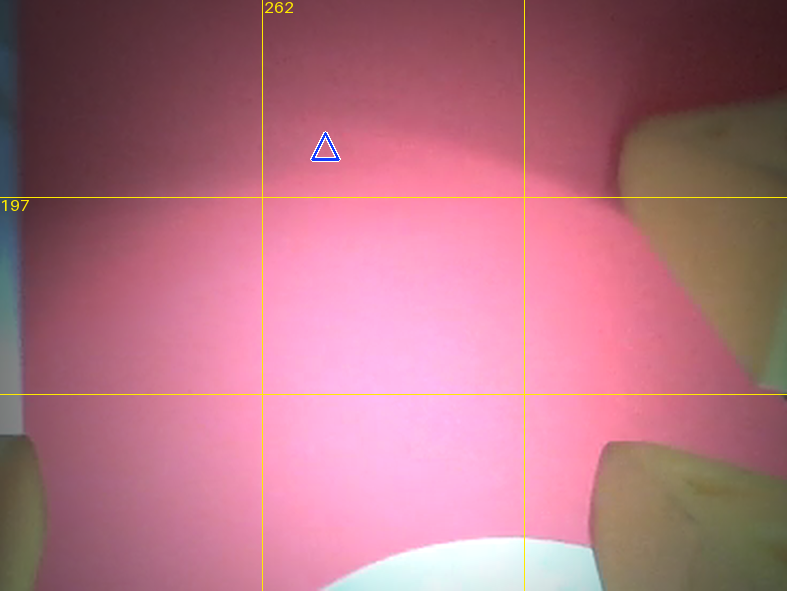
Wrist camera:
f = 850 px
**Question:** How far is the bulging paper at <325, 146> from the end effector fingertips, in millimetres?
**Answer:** Approximately 61 millimeters.

